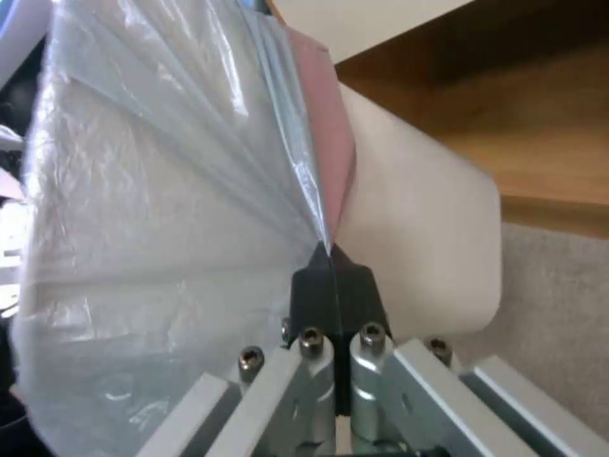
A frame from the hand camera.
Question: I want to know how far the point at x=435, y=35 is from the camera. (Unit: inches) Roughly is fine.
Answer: About 25 in.

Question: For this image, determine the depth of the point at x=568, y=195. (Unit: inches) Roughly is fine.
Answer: About 14 in.

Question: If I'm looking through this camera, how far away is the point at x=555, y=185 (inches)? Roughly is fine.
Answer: About 15 in.

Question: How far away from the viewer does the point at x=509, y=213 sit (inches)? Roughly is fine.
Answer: About 17 in.

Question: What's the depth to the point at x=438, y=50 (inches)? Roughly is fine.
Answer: About 25 in.

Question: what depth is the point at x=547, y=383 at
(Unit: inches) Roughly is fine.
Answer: About 13 in.

